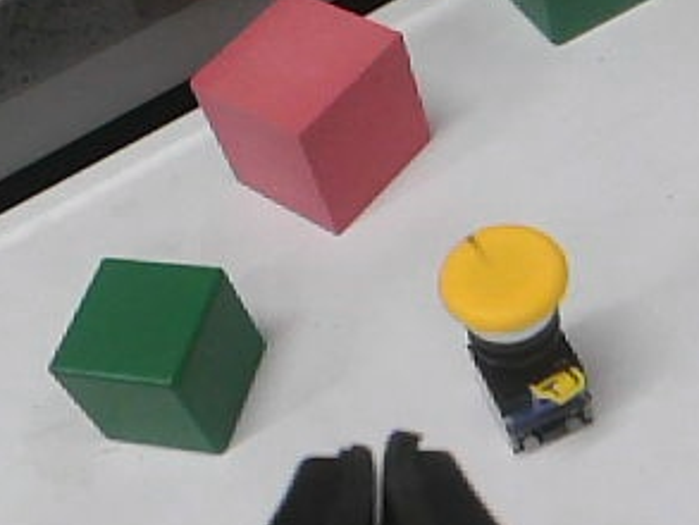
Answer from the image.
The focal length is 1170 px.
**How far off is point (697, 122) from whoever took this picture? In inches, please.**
Around 17.6 inches.

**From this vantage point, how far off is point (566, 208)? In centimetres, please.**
Around 43.8 centimetres.

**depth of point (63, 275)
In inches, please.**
Around 19.1 inches.

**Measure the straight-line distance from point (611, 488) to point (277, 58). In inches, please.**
Around 7.8 inches.

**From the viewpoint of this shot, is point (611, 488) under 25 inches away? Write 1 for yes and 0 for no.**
1

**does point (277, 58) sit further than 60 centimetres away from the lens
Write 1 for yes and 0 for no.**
0

